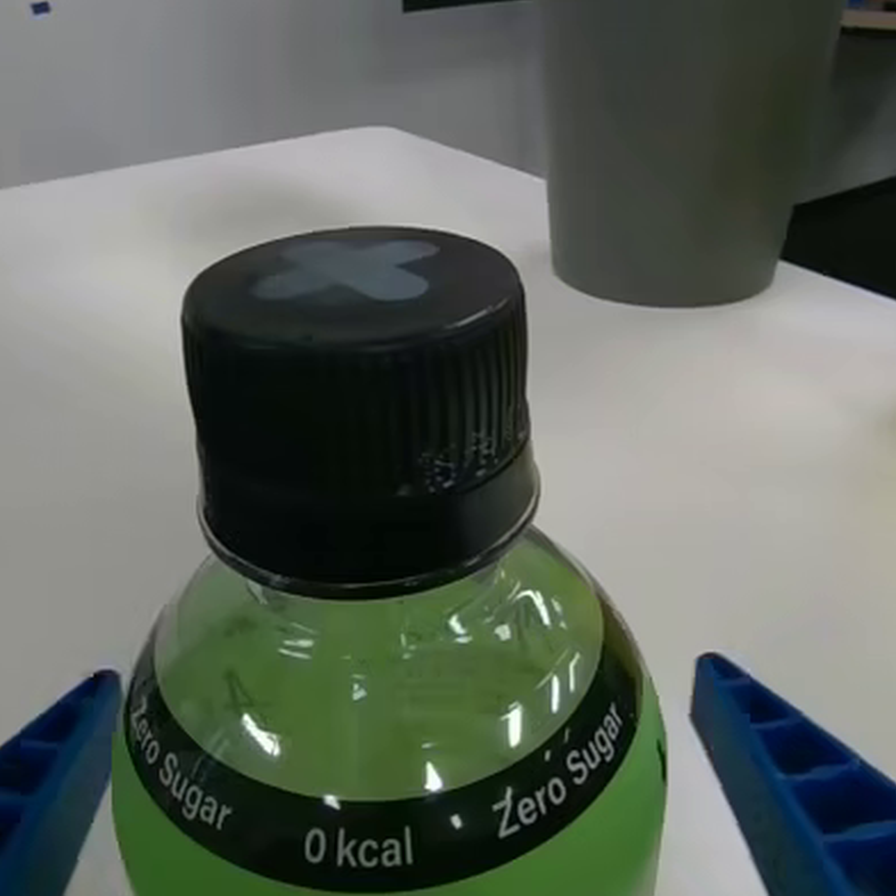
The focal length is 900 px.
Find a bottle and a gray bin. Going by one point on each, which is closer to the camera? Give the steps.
Bottle: at (400, 698), depth ≈ 8.0 cm
Gray bin: at (698, 90), depth ≈ 50.4 cm
Compare the depths: 8.0 < 50.4
Answer: bottle
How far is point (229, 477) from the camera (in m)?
0.076
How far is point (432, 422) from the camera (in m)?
0.070
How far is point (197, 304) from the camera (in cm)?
7.5
